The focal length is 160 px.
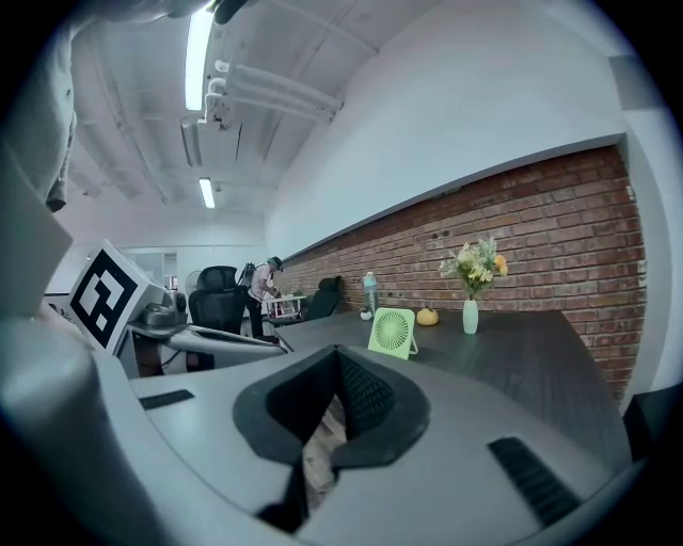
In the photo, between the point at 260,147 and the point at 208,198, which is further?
the point at 208,198

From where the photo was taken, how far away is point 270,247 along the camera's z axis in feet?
12.707

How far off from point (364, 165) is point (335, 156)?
0.504 metres

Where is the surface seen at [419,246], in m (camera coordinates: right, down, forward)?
(0.516, -0.137, 0.963)

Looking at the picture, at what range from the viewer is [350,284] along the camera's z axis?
61.29 inches

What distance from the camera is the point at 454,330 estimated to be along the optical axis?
544 millimetres

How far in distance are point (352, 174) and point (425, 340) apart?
1.303m

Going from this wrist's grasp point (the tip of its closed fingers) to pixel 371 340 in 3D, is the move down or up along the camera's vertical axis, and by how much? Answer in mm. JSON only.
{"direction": "down", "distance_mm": 174}

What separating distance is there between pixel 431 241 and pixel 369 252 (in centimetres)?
53.1

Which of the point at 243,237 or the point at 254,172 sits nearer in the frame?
the point at 254,172

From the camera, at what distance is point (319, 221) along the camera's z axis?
5.733 feet

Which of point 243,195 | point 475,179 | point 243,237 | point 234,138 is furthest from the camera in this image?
point 243,237

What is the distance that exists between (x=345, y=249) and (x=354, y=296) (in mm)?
485

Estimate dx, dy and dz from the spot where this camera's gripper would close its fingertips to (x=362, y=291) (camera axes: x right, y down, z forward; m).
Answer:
(0.214, 0.156, 1.312)

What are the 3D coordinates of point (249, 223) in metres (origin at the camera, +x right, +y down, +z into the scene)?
(-2.558, -1.278, 4.167)

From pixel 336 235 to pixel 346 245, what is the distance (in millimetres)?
142

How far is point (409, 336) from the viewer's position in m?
0.397

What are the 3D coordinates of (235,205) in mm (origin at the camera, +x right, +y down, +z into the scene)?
(-2790, -1696, 3749)

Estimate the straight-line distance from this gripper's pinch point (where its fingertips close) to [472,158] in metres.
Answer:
0.959

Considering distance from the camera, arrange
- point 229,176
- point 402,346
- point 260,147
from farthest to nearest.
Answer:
point 229,176
point 260,147
point 402,346

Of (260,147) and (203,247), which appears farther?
(203,247)

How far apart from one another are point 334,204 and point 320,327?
45.07 inches

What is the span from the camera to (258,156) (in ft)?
7.507

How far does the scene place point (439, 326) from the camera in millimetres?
615

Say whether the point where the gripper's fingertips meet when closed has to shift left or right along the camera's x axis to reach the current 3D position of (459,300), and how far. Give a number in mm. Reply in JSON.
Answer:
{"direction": "right", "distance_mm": 674}

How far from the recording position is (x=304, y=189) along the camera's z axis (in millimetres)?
2048

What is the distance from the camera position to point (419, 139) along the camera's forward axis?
740mm
